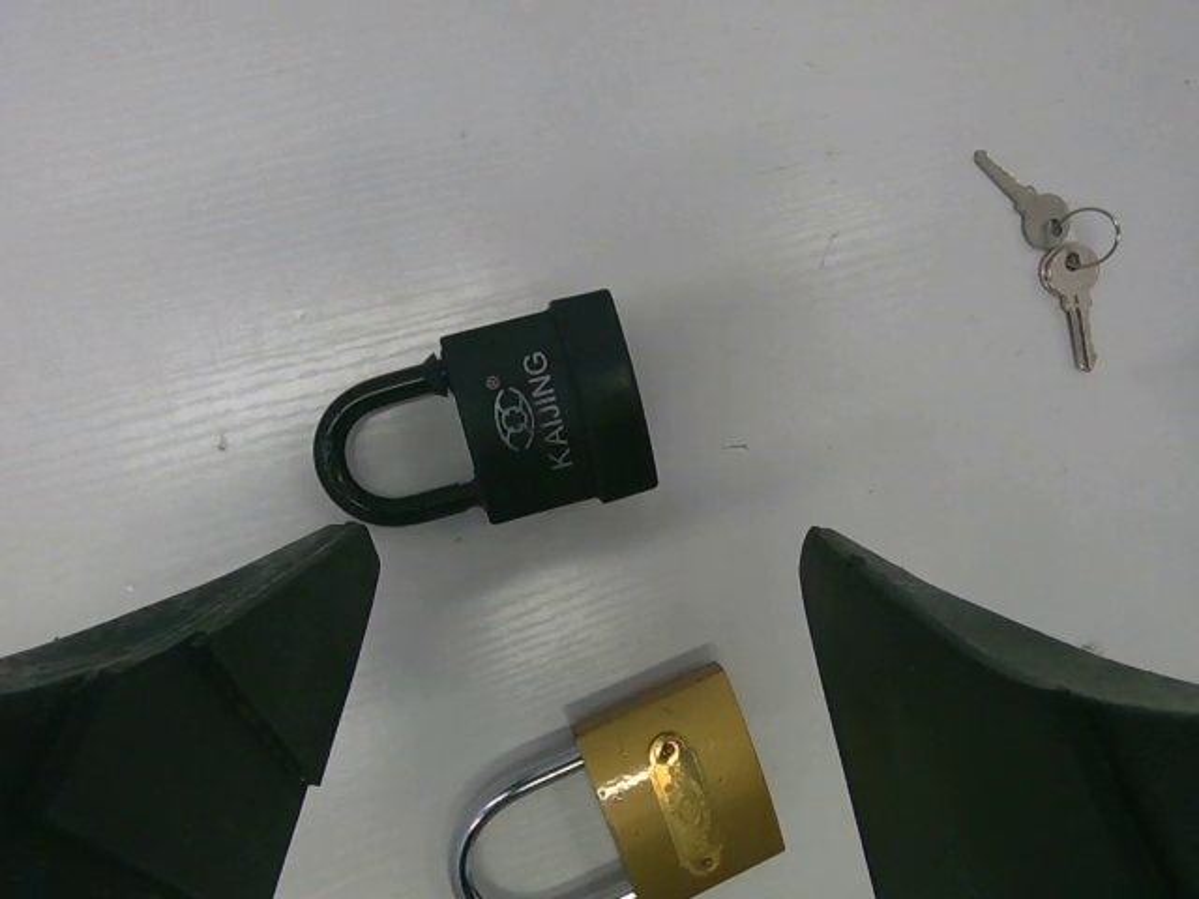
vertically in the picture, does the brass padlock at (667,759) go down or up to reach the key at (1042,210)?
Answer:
up
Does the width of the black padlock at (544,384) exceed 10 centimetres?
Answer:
Nope
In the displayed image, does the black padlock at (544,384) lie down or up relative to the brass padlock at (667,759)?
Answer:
up
